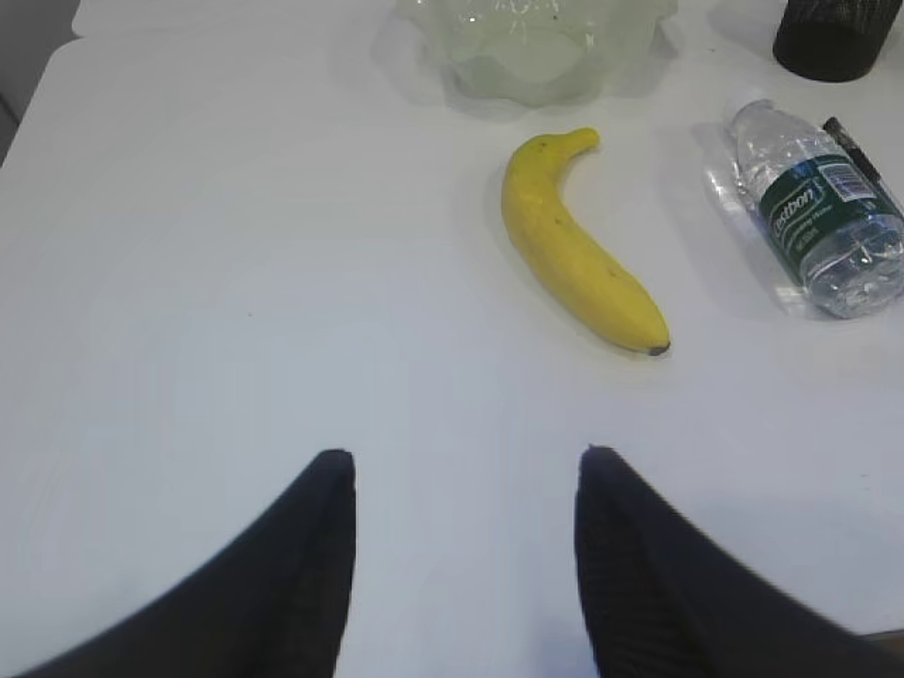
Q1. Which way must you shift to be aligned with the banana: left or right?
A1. Right, no doubt.

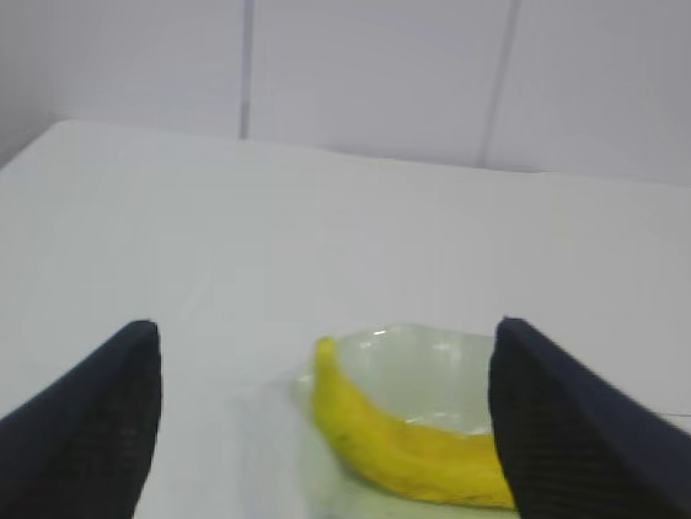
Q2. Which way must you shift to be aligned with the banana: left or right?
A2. Right, no doubt.

